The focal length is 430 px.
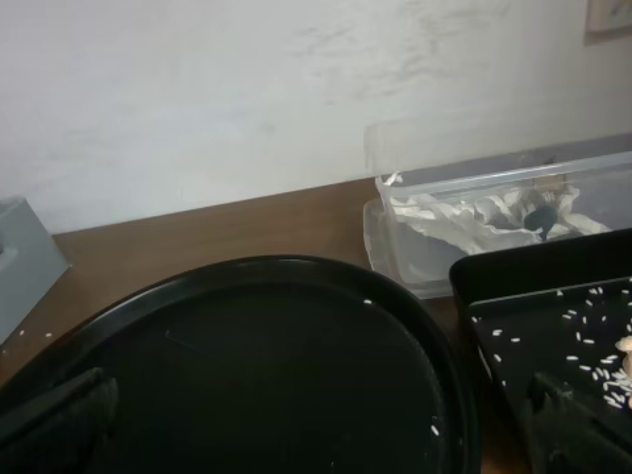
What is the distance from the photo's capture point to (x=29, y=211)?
1.690 feet

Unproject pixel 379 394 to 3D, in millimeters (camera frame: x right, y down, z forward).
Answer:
(44, 108, 292)

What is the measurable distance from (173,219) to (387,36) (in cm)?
38.5

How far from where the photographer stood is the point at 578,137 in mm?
584

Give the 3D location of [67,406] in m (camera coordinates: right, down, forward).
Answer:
(-0.045, 0.031, 0.078)

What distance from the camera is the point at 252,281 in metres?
0.437

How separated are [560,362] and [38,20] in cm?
65.3

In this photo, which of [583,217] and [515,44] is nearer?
[583,217]

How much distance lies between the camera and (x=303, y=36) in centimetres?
52.3

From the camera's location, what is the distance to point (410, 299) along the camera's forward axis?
342 millimetres

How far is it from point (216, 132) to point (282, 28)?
161mm

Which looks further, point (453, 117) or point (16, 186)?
point (16, 186)

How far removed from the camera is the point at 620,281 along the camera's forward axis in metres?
0.339

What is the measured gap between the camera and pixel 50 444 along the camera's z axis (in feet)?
0.241

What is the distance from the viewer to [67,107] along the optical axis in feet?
1.865

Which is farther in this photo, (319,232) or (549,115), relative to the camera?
(549,115)

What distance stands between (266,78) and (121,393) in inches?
15.75

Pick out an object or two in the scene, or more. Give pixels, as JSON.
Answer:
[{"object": "clear tub", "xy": [532, 178]}]
